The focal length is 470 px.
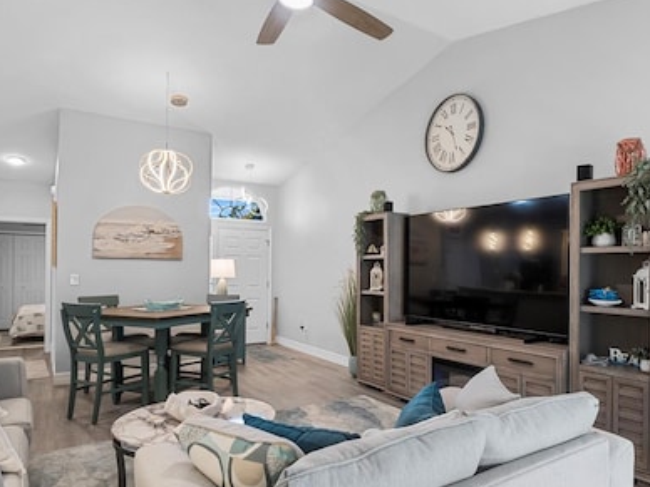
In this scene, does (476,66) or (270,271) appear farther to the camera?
(270,271)

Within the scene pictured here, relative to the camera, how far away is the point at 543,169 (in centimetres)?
380

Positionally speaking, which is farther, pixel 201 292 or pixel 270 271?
pixel 270 271

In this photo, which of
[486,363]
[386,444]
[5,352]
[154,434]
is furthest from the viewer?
[5,352]

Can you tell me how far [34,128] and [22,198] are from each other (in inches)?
111

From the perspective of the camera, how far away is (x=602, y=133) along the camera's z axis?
3.42m

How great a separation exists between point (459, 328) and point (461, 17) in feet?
8.96

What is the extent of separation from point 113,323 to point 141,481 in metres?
2.96

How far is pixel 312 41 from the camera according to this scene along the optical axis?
4587 millimetres

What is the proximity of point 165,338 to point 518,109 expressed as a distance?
12.2 feet

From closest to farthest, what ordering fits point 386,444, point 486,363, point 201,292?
point 386,444, point 486,363, point 201,292

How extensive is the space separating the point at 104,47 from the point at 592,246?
4383 mm

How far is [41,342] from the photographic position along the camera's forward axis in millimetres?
8121

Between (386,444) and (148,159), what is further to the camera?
(148,159)

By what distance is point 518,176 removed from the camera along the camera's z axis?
3993 millimetres

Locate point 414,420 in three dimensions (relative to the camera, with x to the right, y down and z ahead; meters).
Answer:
(0.33, 0.66, 1.69)

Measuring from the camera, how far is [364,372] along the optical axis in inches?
193

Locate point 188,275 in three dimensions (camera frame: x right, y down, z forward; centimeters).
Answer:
(-164, 41, 596)

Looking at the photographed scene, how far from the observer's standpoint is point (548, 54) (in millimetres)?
3796

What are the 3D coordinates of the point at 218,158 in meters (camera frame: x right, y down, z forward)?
(-1.46, -1.18, 6.88)

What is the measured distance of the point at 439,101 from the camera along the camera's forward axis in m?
4.77

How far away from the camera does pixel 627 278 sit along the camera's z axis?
3138mm

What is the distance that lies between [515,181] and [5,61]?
4664 millimetres
